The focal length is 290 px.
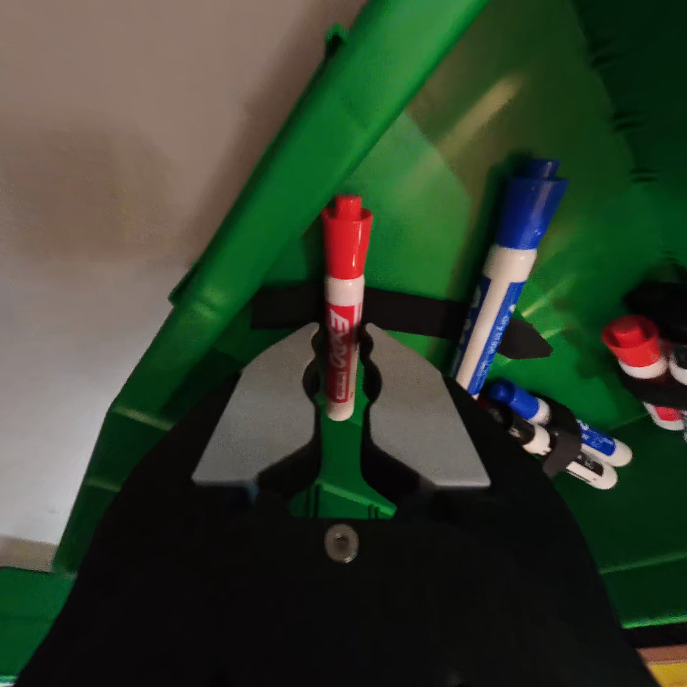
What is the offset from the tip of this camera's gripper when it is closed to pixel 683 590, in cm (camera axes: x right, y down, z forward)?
(19.1, 14.6, 1.6)

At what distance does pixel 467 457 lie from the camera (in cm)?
7.0

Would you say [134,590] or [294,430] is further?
[294,430]

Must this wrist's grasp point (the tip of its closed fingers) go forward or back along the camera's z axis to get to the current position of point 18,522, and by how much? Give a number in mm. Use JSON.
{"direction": "forward", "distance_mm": 164}

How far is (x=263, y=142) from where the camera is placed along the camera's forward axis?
0.103 metres

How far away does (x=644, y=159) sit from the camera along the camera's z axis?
10.1cm

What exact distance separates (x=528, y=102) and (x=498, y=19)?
0.024 meters

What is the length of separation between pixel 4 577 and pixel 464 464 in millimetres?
662

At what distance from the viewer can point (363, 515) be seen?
17.0 centimetres

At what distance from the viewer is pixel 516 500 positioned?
62 millimetres

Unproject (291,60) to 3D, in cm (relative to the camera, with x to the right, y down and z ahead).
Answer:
(-1.6, -8.8, 9.0)

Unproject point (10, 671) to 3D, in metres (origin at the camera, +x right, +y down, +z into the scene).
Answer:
(-0.410, 0.403, 0.354)

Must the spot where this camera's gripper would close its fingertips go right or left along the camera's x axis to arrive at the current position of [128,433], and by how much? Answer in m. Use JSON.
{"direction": "left", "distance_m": 0.083}

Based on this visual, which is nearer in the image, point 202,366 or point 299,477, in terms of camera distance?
point 299,477

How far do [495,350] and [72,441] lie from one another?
0.972 ft

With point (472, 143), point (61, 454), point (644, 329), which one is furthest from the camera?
point (61, 454)

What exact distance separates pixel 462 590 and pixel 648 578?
0.231 m

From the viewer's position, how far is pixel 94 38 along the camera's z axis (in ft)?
0.281

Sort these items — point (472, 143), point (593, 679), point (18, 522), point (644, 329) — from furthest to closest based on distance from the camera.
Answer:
point (18, 522) > point (644, 329) > point (472, 143) > point (593, 679)

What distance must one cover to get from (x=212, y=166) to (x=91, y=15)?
0.146 feet

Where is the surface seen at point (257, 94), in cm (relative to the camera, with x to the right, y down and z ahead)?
(-2.8, -8.2, 9.5)

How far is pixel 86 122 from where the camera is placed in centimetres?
9.8

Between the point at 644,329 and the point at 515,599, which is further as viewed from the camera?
the point at 644,329

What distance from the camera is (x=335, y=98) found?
0.189 feet

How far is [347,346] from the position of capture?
13.5 cm

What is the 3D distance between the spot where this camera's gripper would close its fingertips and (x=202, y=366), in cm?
7.4

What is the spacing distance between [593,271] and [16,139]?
23.6 cm
